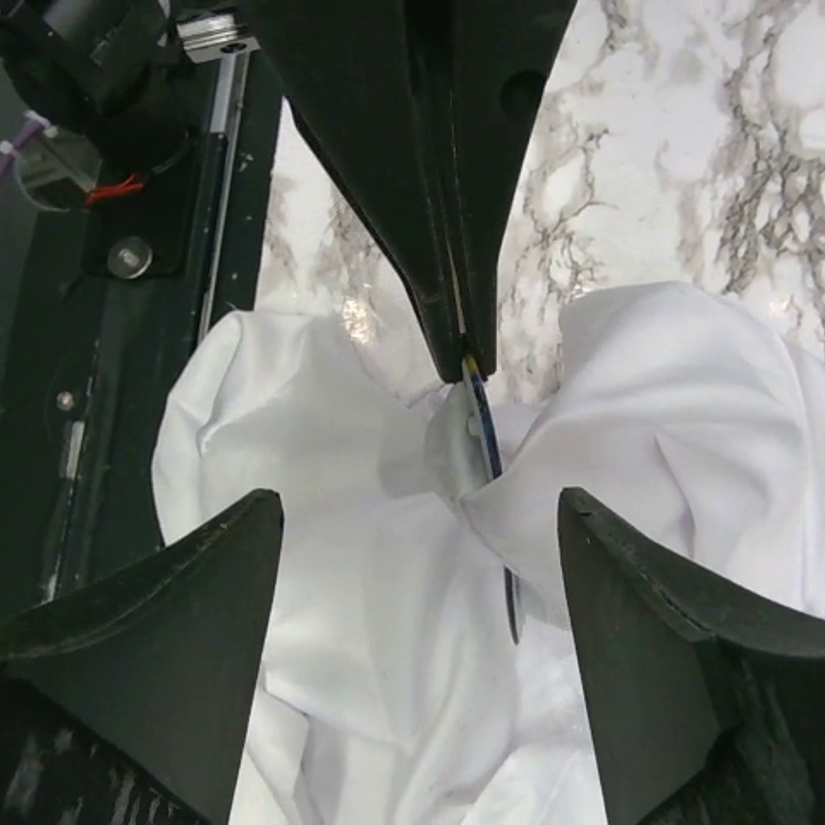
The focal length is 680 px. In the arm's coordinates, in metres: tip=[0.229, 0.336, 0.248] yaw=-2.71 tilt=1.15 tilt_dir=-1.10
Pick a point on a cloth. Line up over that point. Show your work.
Cloth: pixel (399, 708)
Spot straight below the gripper: (467, 563)
Gap right in the picture ≈ -0.036 m
Gap up in the picture ≈ -0.071 m
Picture right, in the arm's axes = (cos(yaw), sin(yaw)) = (cos(-2.71), sin(-2.71)) = (-0.908, -0.418)
Picture up, in the arm's axes = (-sin(yaw), cos(yaw)) = (0.418, -0.908)
Move = gap right × picture right + gap up × picture up = -0.036 × (-0.908, -0.418) + (-0.071) × (0.418, -0.908) = (0.003, 0.080) m
Goal = tip + move = (0.229, 0.336) + (0.003, 0.080) = (0.232, 0.416) m
Length of the move = √(0.003² + 0.080²) = 0.080 m
Lined up before the move (within 0.02 m)? 0.080 ≥ 0.02, so no
